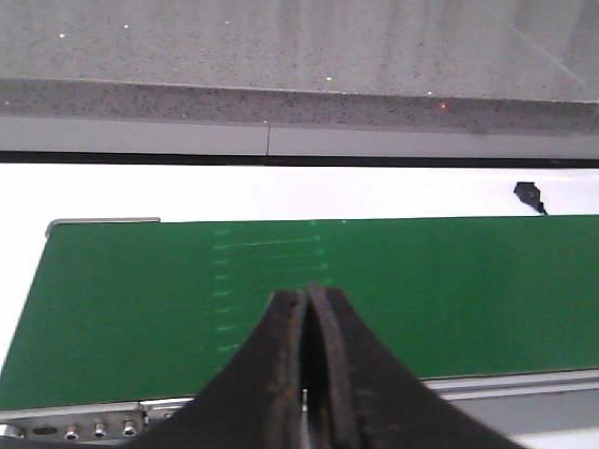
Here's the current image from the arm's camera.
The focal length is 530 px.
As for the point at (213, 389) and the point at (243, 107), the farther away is the point at (243, 107).
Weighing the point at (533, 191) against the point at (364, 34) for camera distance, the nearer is the point at (533, 191).
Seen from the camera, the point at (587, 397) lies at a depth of 403 mm.
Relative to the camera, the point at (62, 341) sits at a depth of 315 mm.
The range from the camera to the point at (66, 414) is 280 mm.
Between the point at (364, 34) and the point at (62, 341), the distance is 554 mm.
